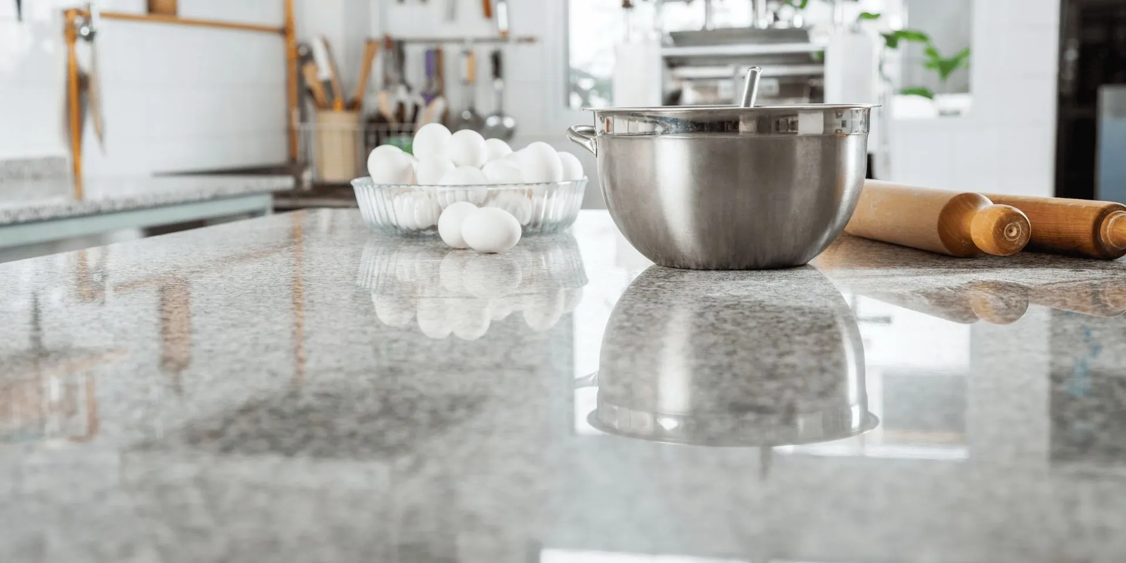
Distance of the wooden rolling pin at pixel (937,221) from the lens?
1.5 m, roughly.
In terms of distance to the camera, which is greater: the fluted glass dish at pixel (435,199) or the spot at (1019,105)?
The farther one is the spot at (1019,105).
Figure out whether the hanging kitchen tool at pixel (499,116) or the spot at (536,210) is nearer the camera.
The spot at (536,210) is in front.
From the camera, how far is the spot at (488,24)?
4.4 m or so.
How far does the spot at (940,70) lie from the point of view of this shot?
Roughly 4.3 m from the viewpoint.
